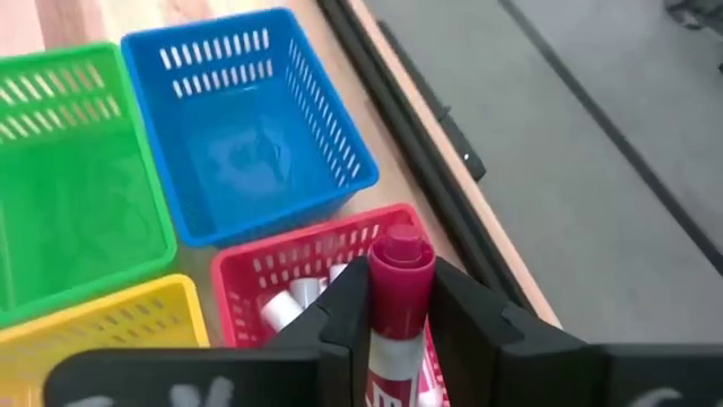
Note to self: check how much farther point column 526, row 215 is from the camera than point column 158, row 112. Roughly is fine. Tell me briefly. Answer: 1.1 meters.
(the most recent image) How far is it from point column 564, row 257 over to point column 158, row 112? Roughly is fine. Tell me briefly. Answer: roughly 1.3 meters
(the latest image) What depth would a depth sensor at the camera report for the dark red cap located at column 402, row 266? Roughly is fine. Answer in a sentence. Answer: I'd estimate 0.1 meters.
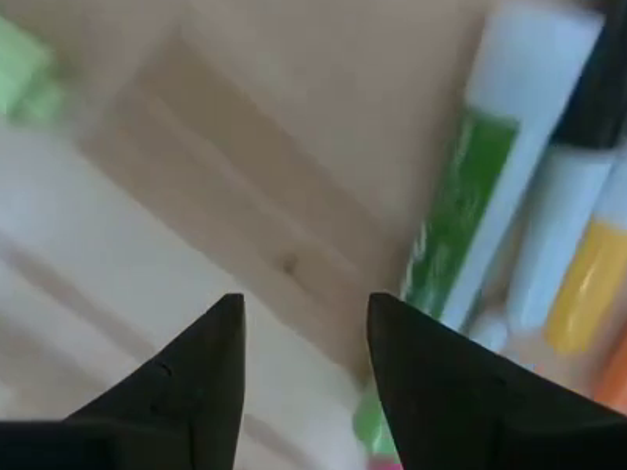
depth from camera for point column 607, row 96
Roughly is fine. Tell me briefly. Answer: Somewhere near 0.1 meters.
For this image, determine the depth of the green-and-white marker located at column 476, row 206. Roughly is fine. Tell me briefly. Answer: 0.1 meters.
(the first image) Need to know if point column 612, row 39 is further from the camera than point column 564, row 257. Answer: Yes.
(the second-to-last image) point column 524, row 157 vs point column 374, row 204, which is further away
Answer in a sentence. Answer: That's point column 524, row 157.
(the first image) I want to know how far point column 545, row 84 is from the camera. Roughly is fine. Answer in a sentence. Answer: I'd estimate 1.6 meters.
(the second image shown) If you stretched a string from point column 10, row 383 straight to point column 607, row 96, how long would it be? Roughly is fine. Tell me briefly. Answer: Somewhere around 0.2 meters.
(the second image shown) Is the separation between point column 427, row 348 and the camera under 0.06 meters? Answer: No.
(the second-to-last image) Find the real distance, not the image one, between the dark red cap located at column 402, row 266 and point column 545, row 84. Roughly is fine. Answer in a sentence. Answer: It comes to 1.8 meters.
